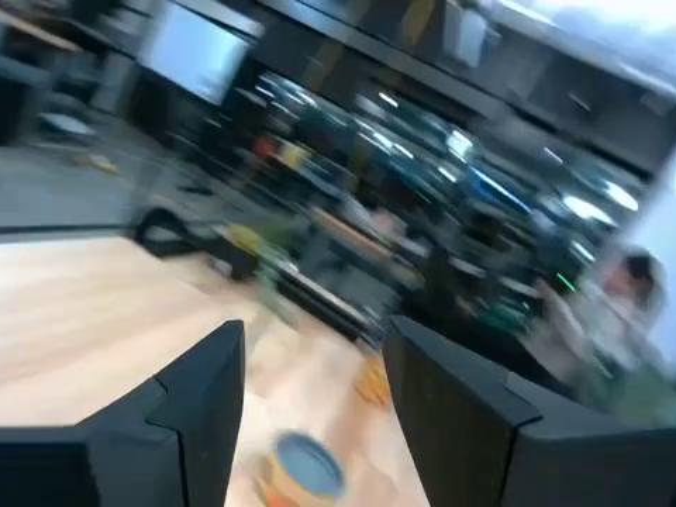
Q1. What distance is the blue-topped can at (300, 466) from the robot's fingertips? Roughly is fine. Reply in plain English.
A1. Approximately 29 centimeters.

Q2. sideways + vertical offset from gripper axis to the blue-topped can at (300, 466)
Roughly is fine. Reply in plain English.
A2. It's 1 centimeter to the right and 22 centimeters down in the gripper's frame.

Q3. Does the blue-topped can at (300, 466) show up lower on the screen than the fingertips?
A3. Yes.

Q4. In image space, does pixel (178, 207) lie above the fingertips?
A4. Yes.

